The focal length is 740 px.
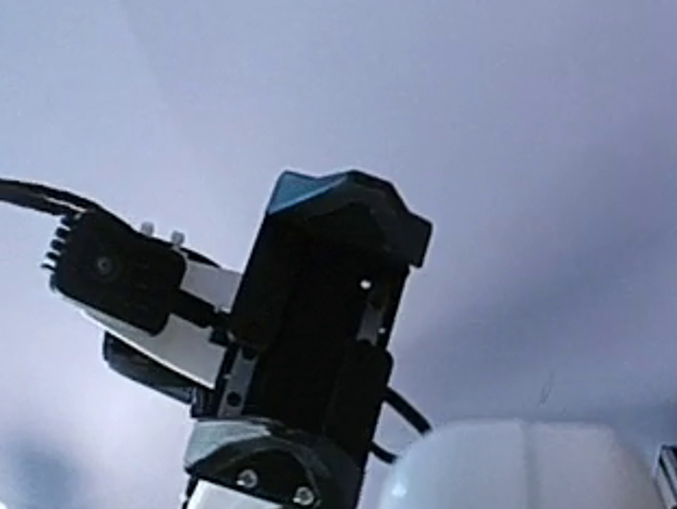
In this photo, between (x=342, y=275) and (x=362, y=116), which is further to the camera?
(x=362, y=116)

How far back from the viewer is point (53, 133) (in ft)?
2.825

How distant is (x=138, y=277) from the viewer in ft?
0.932

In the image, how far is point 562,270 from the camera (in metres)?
0.720

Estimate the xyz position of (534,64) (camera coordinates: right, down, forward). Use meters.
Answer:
(0.192, -0.190, 0.702)

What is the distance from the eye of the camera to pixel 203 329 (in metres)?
0.301

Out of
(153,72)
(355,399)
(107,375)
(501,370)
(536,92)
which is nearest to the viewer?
(355,399)

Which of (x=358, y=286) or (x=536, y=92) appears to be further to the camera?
(x=536, y=92)

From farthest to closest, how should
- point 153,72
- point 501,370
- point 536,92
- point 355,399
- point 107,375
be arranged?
point 107,375, point 153,72, point 501,370, point 536,92, point 355,399

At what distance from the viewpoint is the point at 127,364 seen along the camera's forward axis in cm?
36.9

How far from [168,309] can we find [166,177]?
1.842 feet

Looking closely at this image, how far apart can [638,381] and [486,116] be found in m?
0.317

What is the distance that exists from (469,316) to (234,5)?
421 mm

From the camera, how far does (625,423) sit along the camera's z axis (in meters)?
0.723

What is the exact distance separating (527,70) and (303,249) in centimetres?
49.0

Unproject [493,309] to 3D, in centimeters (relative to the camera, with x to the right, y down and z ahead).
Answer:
(15.7, 5.7, 74.4)

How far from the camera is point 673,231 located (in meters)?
0.683

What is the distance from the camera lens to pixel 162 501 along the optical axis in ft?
2.910

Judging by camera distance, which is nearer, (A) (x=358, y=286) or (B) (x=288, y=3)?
(A) (x=358, y=286)

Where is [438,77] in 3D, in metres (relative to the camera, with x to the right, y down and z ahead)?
(0.099, -0.179, 0.729)

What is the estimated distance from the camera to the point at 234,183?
80.5 centimetres

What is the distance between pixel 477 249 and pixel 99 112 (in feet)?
1.538

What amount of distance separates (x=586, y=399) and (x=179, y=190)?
0.498 m
